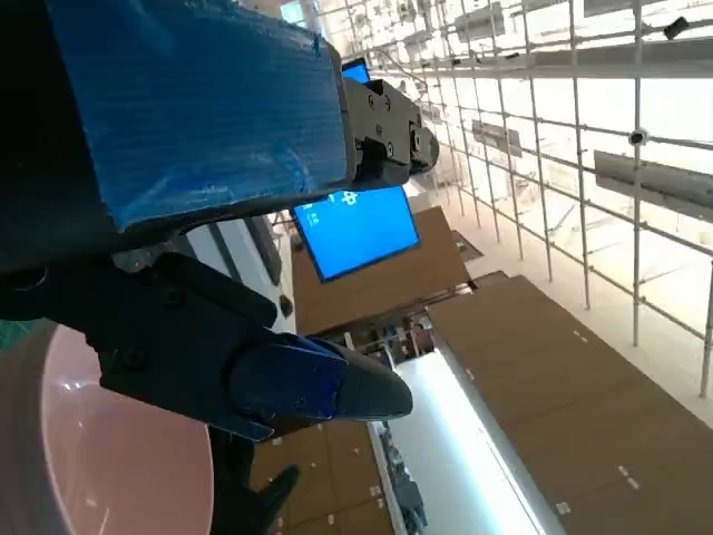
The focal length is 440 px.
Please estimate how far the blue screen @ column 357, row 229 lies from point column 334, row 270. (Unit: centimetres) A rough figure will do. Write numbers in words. fourteen centimetres
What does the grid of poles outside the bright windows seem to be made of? Metal
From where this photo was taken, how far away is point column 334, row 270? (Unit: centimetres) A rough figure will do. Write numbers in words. one hundred thirty-five centimetres
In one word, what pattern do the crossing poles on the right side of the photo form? Grid
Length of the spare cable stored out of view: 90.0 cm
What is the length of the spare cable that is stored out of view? 90.0 cm
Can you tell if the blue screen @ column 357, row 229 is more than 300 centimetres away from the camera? no
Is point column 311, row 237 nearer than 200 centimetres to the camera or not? yes
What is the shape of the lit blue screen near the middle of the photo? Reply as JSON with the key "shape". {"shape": "rectangle"}
